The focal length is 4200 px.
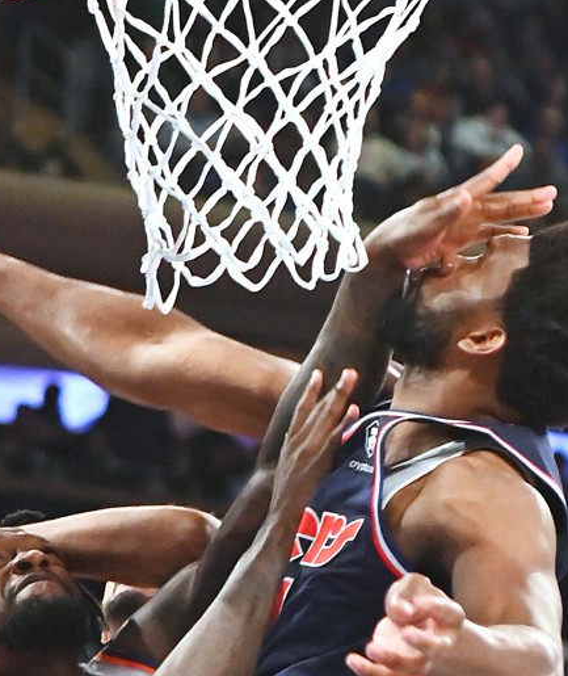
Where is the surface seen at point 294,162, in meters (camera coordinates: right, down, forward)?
(0.02, -0.33, 7.79)

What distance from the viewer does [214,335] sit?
7837mm

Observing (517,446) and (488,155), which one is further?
(488,155)

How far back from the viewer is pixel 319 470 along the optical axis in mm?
6389

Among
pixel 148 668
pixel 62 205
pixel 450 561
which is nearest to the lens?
pixel 450 561

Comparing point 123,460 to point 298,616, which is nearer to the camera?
point 298,616

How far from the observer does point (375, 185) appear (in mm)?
26268

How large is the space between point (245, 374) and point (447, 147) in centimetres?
2025

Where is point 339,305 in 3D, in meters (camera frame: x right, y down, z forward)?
(0.09, -0.05, 6.92)

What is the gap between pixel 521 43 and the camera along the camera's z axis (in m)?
31.3

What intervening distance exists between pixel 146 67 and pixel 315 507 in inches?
39.5

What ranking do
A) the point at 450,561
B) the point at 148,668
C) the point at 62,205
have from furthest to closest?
the point at 62,205 > the point at 148,668 > the point at 450,561

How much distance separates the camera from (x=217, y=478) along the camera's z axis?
26.8 metres

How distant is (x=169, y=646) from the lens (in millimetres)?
7479

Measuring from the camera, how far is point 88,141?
2746 cm

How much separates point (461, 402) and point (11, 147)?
19.4 metres

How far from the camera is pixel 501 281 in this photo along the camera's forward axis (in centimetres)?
662

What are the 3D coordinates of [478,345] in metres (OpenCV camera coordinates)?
(0.30, 0.01, 6.60)

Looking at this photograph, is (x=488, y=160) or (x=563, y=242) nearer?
(x=563, y=242)

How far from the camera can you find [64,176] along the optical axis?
85.3ft

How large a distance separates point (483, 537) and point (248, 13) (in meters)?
2.03

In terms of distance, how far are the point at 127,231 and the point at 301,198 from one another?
60.4ft

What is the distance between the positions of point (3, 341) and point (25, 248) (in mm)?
4635
